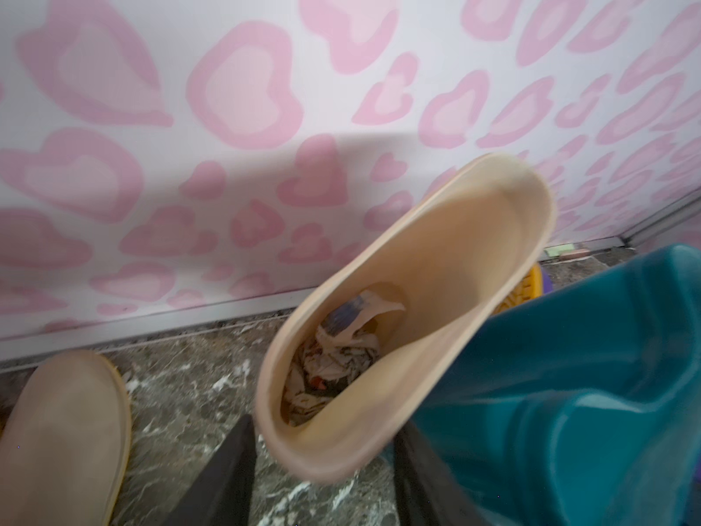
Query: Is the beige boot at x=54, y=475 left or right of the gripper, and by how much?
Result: About 197 mm to the left, I think.
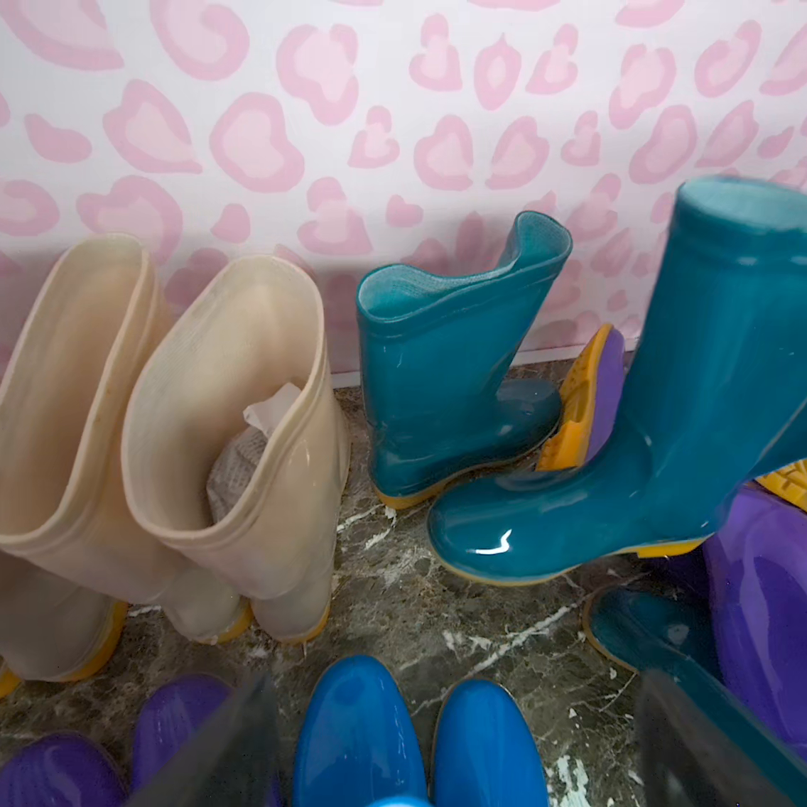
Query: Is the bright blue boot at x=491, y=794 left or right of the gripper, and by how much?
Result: About 26 mm to the right, I think.
